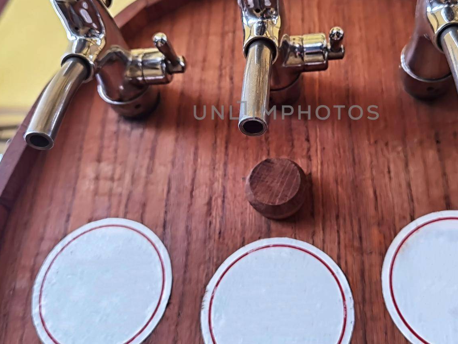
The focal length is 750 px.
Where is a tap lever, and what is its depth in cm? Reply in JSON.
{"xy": [169, 54], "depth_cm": 50.7}
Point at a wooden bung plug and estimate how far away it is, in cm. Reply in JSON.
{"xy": [276, 188], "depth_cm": 47.5}
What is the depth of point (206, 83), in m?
0.56
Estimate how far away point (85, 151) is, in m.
0.54
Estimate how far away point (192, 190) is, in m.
0.51
